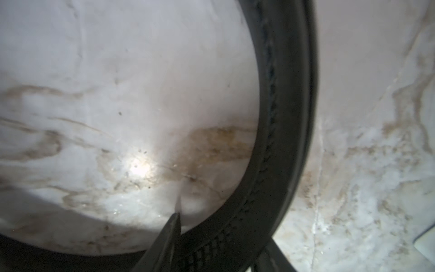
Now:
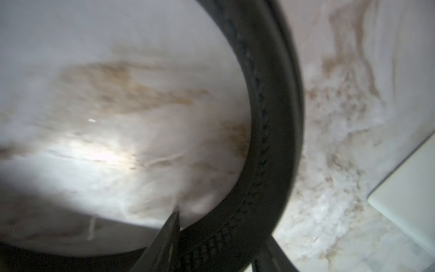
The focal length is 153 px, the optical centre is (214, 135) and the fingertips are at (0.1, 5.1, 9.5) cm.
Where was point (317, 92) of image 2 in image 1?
[376, 148]
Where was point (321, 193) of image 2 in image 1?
[368, 233]
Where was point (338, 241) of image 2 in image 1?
out of view
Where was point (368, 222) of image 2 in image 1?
[412, 265]
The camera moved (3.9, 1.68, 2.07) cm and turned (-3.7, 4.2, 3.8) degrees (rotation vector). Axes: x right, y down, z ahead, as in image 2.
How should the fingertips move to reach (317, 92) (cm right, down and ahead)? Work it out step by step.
Match in image 1: (376, 148)
Lens distortion: small
Corrected for the turn = (376, 148) rotated by (3.7, -4.2, -3.8) degrees = (354, 128)
Disparity in x = 354 − 317 = 37 px
Pixels from centre = 354 − 214 = 140 px
Depth = (focal length × move right − pixels from centre × move ahead) ÷ disparity = (153 × 3.9 − 140 × 2.07) ÷ 37 = (596.7 − 289.8) ÷ 37 = 306.9 ÷ 37 = 8.3 cm
Right of the camera ≈ 5.7 cm
Down from the camera ≈ -2.2 cm
From the fingertips = (right, down, depth) − fingertips = (5.7, -2.2, 8.3) − (0.1, 5.1, 9.5) = (5.6, -7.3, -1.2) cm
Between the fingers? no
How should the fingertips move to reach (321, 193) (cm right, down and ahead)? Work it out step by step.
Match in image 1: (368, 233)
Lens distortion: small
Corrected for the turn = (368, 233) rotated by (3.7, -4.2, -3.8) degrees = (347, 205)
Disparity in x = 347 − 321 = 26 px
Pixels from centre = 347 − 214 = 133 px
Depth = (focal length × move right − pixels from centre × move ahead) ÷ disparity = (153 × 3.9 − 133 × 2.07) ÷ 26 = (596.7 − 275.31) ÷ 26 = 321.39 ÷ 26 = 12.4 cm
Right of the camera ≈ 8.7 cm
Down from the camera ≈ 4.4 cm
From the fingertips = (right, down, depth) − fingertips = (8.7, 4.4, 12.4) − (0.1, 5.1, 9.5) = (8.6, -0.7, 2.9) cm
Between the fingers? no
